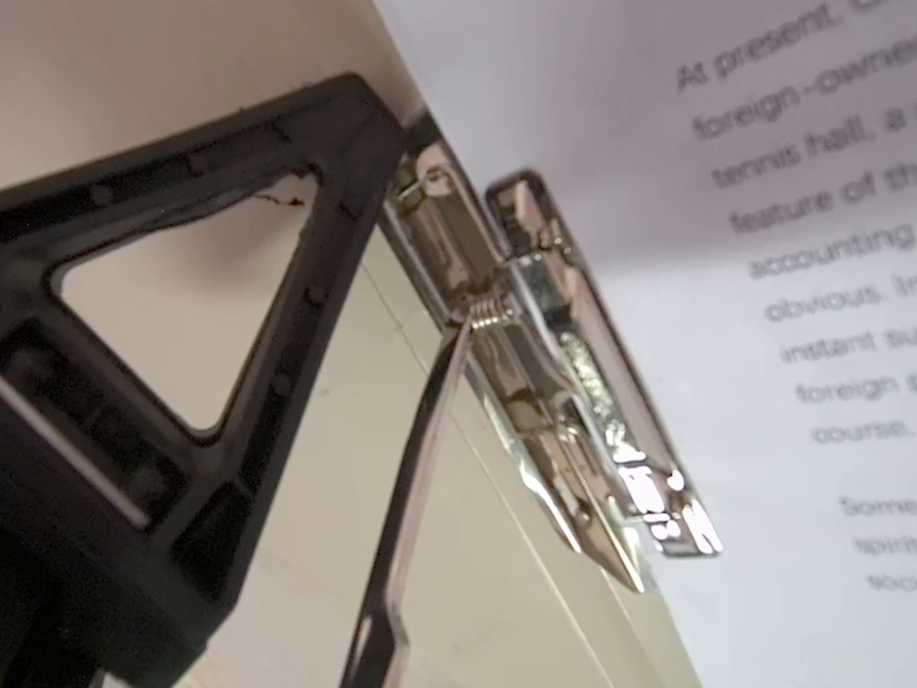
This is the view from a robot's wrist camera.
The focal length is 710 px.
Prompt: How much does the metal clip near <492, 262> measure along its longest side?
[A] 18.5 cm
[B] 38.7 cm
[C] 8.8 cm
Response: C

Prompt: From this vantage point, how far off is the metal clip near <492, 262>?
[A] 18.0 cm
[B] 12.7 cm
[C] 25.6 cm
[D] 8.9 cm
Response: B

